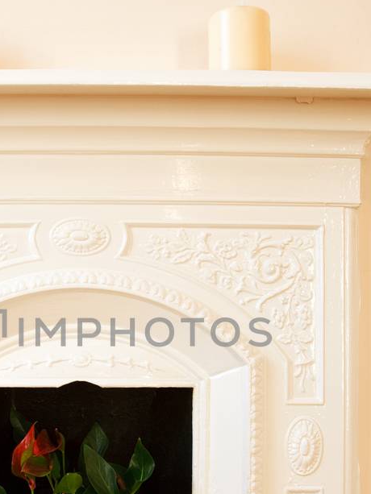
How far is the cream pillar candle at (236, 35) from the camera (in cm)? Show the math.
Opposite edges: (240, 5), (240, 72)
True size: about 13.1 cm
Size in the image = 72 - 5 = 67 px
Focal length: about 740 px
Distance from the camera = focal length * true size / size in the image = 740 * 13.1 / 67 = 144.7 cm
